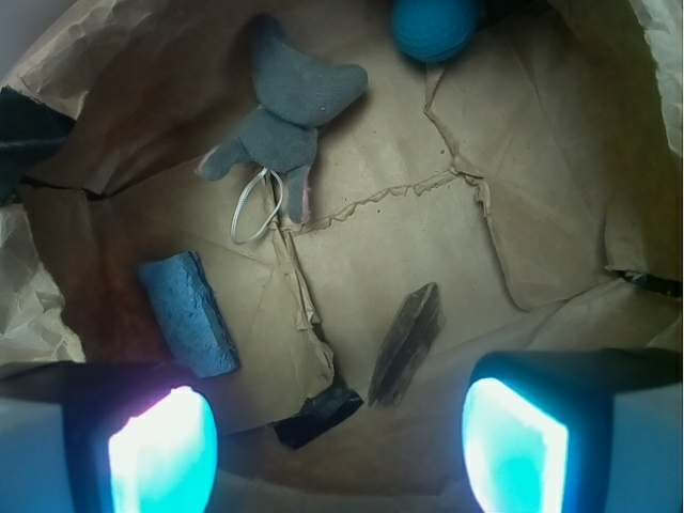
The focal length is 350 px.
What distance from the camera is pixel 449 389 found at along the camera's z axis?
7.50 inches

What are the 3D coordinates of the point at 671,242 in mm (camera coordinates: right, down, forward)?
(147, -8, 135)

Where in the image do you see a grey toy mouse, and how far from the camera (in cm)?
(283, 108), 16.0 cm

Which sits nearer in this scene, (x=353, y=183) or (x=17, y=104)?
(x=17, y=104)

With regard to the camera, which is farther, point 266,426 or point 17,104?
point 266,426

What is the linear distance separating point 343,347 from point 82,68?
16.7 centimetres

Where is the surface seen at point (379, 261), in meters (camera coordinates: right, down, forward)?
(0.030, 0.000, 0.194)

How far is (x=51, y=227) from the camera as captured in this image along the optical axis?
124mm

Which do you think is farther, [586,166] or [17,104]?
[586,166]

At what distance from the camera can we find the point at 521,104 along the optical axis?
0.18 metres

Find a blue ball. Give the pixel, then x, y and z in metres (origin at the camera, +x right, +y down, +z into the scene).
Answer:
(432, 27), at (0.048, -0.105, 0.152)

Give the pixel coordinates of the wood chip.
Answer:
[408,344]

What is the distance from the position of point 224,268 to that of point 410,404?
128 millimetres

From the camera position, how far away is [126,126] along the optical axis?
0.17 metres

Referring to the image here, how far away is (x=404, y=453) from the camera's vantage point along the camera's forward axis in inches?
7.64

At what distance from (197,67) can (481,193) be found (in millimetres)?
157

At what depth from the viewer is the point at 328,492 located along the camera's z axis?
0.656ft

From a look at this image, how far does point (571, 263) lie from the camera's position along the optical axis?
0.591ft

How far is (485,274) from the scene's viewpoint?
18.9 centimetres

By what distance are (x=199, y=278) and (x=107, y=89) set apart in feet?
0.33

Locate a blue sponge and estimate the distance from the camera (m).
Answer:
[187, 310], 0.181 m
